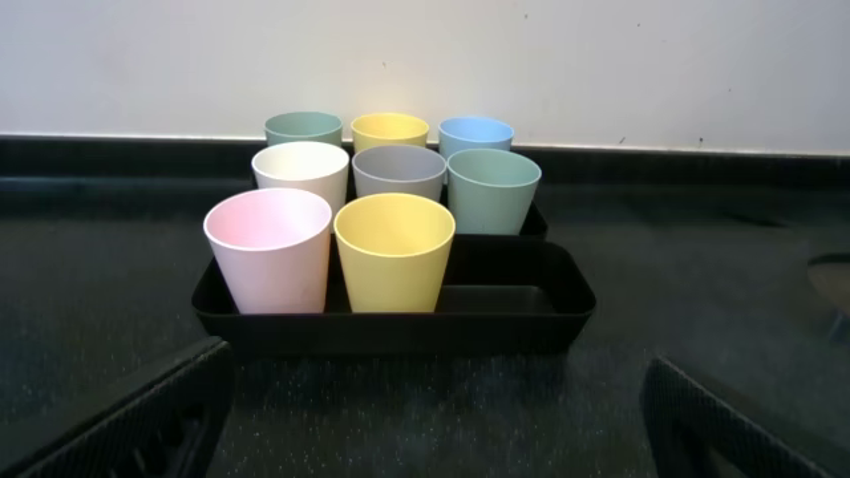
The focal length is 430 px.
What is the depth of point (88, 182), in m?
0.476
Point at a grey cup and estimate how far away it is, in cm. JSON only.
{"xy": [396, 167], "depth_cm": 36.4}
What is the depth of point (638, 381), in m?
0.283
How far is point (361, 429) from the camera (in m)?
0.245
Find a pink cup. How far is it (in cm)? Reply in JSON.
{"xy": [267, 226], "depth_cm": 29.6}
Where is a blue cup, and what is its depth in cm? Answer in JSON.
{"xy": [476, 126], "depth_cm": 44.7}
